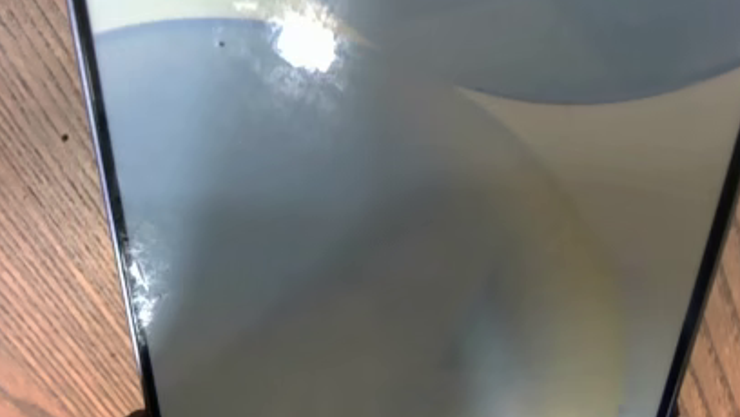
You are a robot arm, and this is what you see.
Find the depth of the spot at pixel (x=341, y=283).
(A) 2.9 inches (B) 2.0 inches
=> (A) 2.9 inches
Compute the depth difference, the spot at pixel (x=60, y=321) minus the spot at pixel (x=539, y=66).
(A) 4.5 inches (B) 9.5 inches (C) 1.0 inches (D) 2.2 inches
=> (A) 4.5 inches
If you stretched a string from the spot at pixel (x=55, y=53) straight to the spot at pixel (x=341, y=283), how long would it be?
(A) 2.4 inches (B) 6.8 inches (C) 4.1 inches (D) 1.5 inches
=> (C) 4.1 inches
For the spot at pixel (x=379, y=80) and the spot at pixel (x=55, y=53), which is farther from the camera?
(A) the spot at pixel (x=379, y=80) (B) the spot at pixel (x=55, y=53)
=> (B) the spot at pixel (x=55, y=53)
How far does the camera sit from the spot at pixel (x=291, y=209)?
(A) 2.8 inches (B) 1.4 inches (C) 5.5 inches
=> (A) 2.8 inches
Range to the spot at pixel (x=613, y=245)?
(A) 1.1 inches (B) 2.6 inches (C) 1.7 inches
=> (B) 2.6 inches
